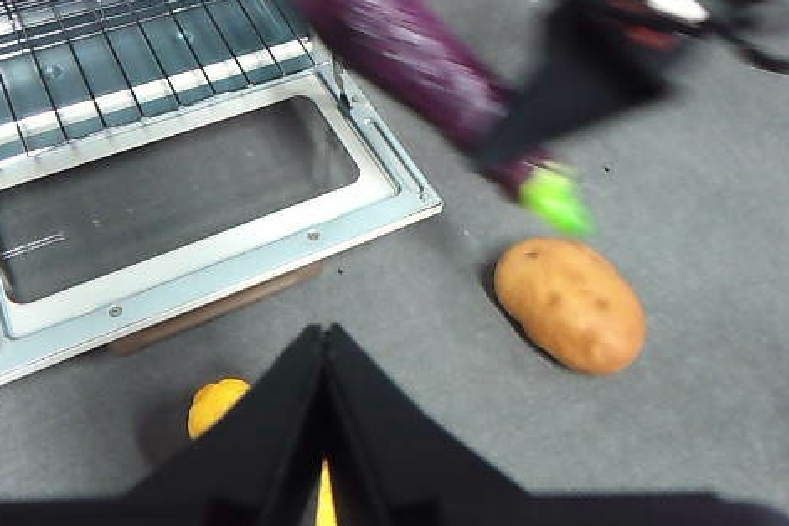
**At a constant speed, which of the green cap at pixel (550,195) or the potato would the camera reach sooner if heading straight for it?**
the green cap

**If both were the same real size, which would look bigger in the photo: the potato or the green cap at pixel (550,195)?**
the green cap

**Would the green cap at pixel (550,195) have a bigger row number than the potato in an image array where row 0 is the top?**
no

**If this photo were rotated 90 degrees clockwise, would the potato end up nearer the bottom or top?**
bottom

